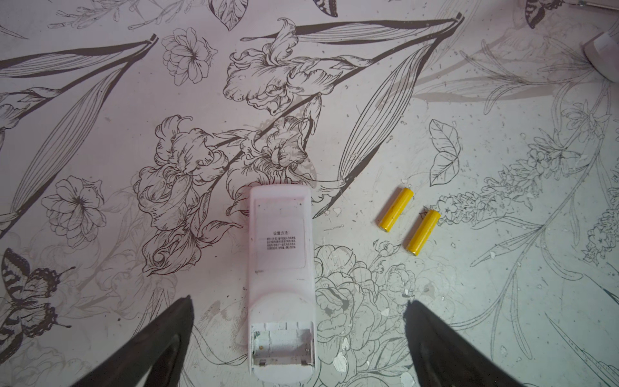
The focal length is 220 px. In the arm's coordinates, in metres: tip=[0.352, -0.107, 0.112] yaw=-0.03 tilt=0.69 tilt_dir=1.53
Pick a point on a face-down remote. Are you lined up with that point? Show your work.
Face-down remote: at (281, 268)
Spot straight below the gripper: (294, 279)
Error right in the picture ≈ -0.011 m
Error up in the picture ≈ 0.009 m
Picture right, in the arm's axes = (cos(yaw), sin(yaw)) = (cos(-0.03), sin(-0.03)) = (1.000, -0.030)
Picture up, in the arm's axes = (-sin(yaw), cos(yaw)) = (0.030, 1.000)
Move = error right × picture right + error up × picture up = -0.011 × (1.000, -0.030) + 0.009 × (0.030, 1.000) = (-0.011, 0.009) m
New position = tip + move = (0.352, -0.107) + (-0.011, 0.009) = (0.341, -0.098) m
Length of the move = √((-0.011)² + 0.009²) = 0.014 m
Lined up (within 0.02 m)? 0.014 < 0.02, so yes
